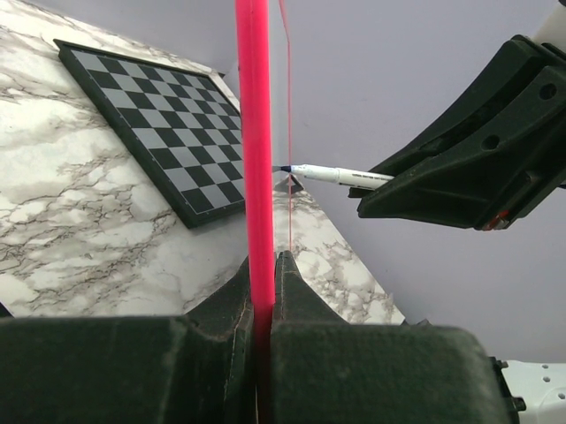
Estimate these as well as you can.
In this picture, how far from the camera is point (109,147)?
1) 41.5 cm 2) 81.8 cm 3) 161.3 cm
1) 41.5 cm
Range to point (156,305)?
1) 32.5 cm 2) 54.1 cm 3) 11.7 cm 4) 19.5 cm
1) 32.5 cm
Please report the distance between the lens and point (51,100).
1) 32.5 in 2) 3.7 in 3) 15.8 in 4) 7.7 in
3) 15.8 in
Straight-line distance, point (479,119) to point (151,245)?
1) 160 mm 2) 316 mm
2) 316 mm
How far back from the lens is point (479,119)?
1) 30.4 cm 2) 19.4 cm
2) 19.4 cm
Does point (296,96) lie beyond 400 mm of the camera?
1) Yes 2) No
1) Yes
